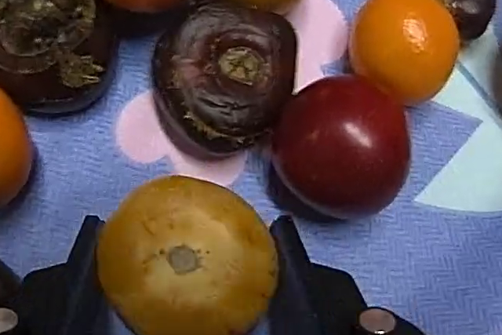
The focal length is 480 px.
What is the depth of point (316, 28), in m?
0.157
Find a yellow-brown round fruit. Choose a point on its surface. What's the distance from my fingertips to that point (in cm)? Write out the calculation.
Where the fingertips would meet: at (185, 236), depth ≈ 13.1 cm
Yellow-brown round fruit: at (186, 255), depth ≈ 9.8 cm
Ahead = object depth - fingertip depth = 9.8 - 13.1 = -3.3 cm
Right of the fingertips ≈ 0.0 cm
Down from the fingertips ≈ -0.5 cm
Straight-line distance = √(ahead² + right² + down²) = √((-3.3)² + 0.0² + (-0.5)²) = 3.3 cm
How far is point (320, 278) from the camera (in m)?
0.090
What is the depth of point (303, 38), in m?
0.155
